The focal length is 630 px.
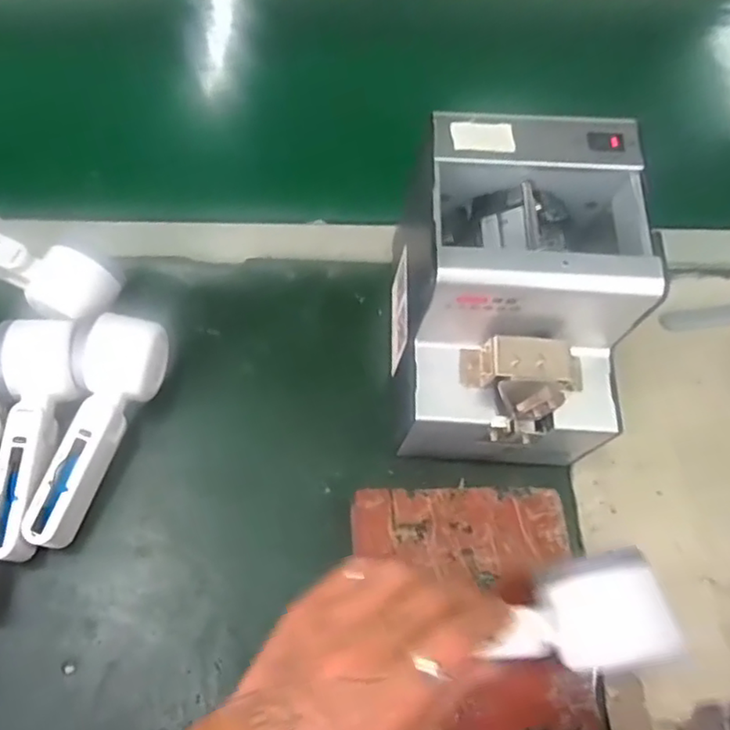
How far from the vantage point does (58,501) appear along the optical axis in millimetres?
371

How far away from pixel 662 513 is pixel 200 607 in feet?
1.048

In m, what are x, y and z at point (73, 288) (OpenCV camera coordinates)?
(-0.214, -0.055, 0.429)

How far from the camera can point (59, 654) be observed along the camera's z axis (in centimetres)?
36.7

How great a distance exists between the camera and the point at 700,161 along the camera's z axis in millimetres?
833

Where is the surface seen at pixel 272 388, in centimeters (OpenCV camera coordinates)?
(-7.3, 1.9, 46.1)

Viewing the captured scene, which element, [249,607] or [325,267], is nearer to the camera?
[249,607]

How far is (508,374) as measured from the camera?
14.82 inches

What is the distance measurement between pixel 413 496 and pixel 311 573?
0.085 m

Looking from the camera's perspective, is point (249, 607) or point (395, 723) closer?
point (395, 723)

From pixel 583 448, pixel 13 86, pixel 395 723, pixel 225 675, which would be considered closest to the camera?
pixel 395 723

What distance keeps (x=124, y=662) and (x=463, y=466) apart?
0.262 m

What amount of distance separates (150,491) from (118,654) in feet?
0.351

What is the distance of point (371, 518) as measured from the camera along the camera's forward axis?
39.2cm

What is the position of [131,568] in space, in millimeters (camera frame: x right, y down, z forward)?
(-160, 138, 394)

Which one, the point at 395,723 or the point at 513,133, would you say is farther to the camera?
the point at 513,133

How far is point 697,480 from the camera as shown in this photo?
47.1 cm

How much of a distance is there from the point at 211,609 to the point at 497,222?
30.2 centimetres

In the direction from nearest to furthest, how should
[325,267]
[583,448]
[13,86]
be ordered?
[583,448], [325,267], [13,86]

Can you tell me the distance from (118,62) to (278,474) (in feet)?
2.676

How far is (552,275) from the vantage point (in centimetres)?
35.9

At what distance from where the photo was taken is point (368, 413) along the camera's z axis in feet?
1.518

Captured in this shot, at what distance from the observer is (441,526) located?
0.395 meters
